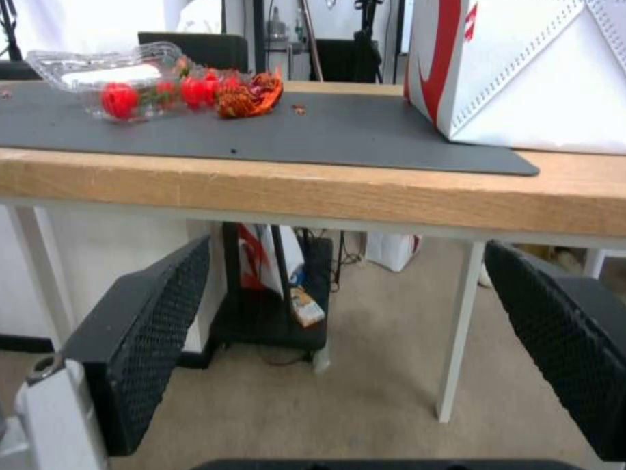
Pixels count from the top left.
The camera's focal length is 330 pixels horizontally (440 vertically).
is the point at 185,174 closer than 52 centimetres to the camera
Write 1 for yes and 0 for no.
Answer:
1
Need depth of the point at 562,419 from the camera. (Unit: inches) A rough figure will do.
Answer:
42 inches
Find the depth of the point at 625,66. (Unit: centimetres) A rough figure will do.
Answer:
26 centimetres
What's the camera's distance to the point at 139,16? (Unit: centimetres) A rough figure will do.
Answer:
82 centimetres
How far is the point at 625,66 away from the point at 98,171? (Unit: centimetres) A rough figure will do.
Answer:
43 centimetres
